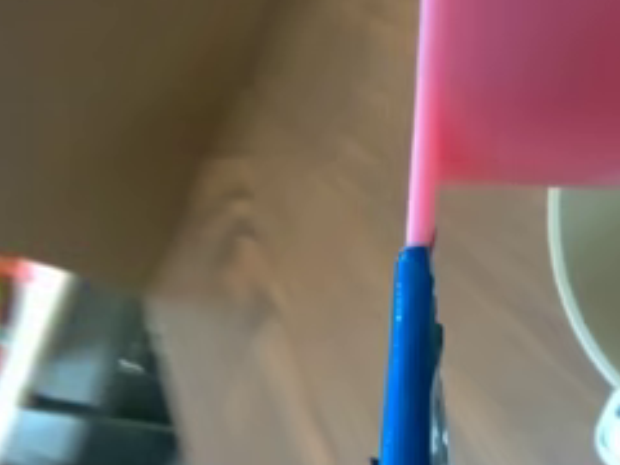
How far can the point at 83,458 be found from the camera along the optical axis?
269.9cm

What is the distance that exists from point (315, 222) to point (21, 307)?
1.868m

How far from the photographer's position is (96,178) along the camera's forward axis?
0.946m

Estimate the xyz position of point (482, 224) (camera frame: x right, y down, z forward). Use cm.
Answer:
(9.9, -0.4, 46.8)

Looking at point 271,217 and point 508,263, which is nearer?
point 508,263

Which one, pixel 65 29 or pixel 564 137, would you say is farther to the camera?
pixel 65 29

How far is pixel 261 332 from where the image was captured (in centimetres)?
70.6

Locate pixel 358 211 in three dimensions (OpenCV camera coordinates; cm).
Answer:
(3.8, -1.5, 60.7)

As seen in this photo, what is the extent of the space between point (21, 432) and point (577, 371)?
101.90 inches

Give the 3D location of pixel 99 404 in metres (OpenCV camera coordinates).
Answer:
(-0.610, 0.507, 2.568)

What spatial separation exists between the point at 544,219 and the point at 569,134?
344 millimetres

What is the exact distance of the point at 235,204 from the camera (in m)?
0.842

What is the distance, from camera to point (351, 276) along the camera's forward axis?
23.18 inches

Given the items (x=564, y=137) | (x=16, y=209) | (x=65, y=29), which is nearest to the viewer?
(x=564, y=137)

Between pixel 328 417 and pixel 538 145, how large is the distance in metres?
0.491

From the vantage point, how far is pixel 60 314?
2100 millimetres

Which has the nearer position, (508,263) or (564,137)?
(564,137)

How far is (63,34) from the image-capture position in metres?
0.869

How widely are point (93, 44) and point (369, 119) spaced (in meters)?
0.379

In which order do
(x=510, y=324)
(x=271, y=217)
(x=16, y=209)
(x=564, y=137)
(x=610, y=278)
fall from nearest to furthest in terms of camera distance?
(x=564, y=137) → (x=610, y=278) → (x=510, y=324) → (x=271, y=217) → (x=16, y=209)

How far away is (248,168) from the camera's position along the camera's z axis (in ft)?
2.755

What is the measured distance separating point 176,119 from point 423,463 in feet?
2.914

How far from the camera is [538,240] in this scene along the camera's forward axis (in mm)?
421
